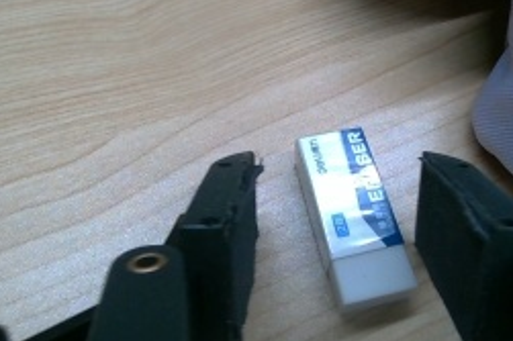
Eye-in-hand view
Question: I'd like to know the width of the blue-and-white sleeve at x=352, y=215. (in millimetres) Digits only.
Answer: 17

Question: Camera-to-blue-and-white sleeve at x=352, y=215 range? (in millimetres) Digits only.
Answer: 102

